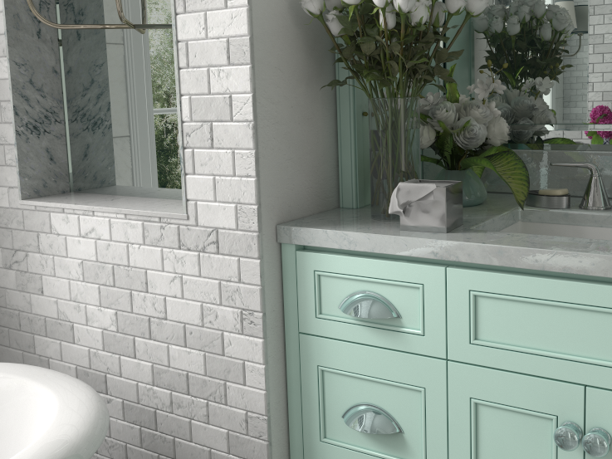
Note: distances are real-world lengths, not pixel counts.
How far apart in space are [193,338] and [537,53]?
49.8 inches

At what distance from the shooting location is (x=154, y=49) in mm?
2132

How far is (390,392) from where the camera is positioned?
68.8 inches

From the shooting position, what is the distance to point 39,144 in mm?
2340

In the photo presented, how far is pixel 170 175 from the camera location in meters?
2.18

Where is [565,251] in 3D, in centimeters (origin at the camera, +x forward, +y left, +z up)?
(144, -51, -4)

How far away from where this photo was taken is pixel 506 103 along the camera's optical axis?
2.18 metres

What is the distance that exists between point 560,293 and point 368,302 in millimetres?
441

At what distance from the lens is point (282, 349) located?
6.26ft

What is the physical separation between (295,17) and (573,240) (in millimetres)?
870

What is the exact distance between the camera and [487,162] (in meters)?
1.87

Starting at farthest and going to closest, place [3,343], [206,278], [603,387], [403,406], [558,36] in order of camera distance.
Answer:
1. [3,343]
2. [558,36]
3. [206,278]
4. [403,406]
5. [603,387]

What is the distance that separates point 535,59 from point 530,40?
58 mm

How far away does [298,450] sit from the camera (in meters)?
1.94

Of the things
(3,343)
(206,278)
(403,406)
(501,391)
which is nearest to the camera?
(501,391)

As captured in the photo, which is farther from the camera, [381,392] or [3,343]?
[3,343]

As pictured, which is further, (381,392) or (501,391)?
(381,392)

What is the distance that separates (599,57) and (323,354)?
3.67 feet

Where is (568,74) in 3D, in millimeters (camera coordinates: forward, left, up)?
(2062, -753, 445)

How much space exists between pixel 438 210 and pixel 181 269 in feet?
2.34

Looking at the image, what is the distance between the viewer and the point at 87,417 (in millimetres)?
1713

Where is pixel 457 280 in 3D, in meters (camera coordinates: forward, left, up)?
(1.59, -0.33, -0.11)

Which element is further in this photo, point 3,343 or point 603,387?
point 3,343
